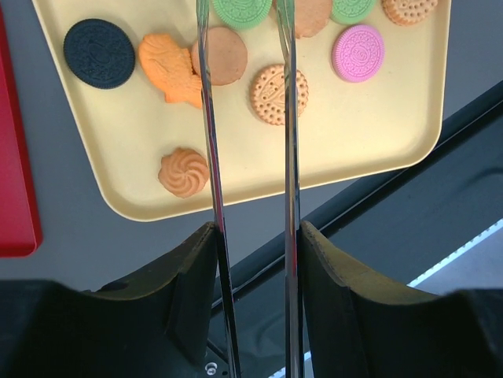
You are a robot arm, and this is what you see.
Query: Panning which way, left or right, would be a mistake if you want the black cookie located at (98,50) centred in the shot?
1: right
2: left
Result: 1: right
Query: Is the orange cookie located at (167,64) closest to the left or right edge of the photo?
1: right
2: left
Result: 2: left
